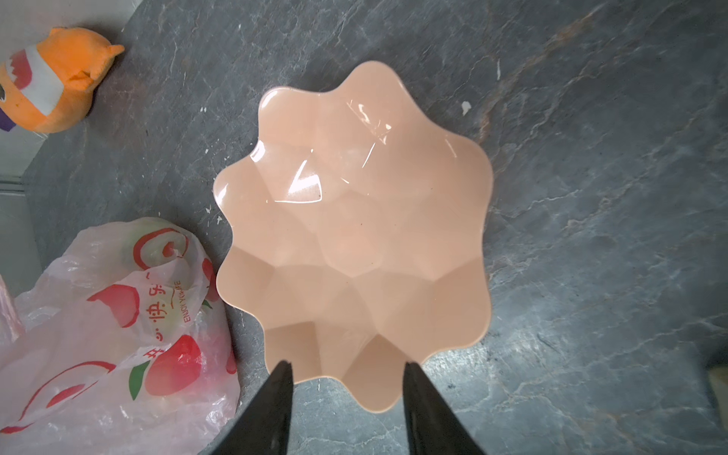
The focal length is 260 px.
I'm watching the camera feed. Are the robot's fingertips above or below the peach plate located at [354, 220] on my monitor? below
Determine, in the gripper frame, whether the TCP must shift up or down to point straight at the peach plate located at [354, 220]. down
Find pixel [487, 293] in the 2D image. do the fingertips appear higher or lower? lower
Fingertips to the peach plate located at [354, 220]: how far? approx 17.4 cm
